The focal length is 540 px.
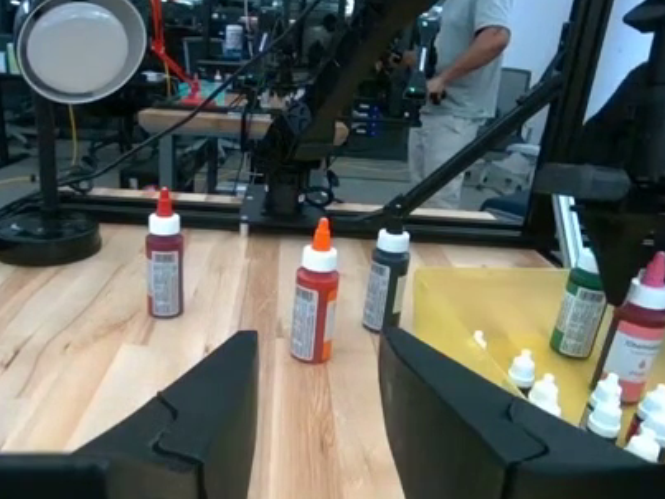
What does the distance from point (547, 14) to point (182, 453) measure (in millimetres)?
4018

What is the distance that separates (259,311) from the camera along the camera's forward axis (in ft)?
1.72

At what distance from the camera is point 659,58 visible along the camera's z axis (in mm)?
392

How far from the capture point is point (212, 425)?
0.217 ft

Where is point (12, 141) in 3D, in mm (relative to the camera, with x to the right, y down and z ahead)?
(-2357, -799, 3709)

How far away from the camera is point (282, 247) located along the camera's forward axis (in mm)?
707

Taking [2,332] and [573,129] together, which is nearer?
[2,332]

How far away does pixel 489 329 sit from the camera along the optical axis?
526mm

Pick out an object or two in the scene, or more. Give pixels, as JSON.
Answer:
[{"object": "person", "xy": [467, 43]}]

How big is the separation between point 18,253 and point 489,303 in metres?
0.50

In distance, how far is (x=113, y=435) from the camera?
0.203 feet

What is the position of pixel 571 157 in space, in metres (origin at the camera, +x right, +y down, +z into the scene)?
(0.336, -0.129, 0.799)

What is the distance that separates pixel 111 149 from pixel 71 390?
10.223 ft

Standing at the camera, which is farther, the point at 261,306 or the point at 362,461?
the point at 261,306

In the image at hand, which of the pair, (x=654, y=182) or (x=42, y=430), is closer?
(x=42, y=430)

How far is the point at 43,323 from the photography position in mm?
456

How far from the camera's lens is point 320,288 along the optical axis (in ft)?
1.40

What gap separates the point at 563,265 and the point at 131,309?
1.828 ft
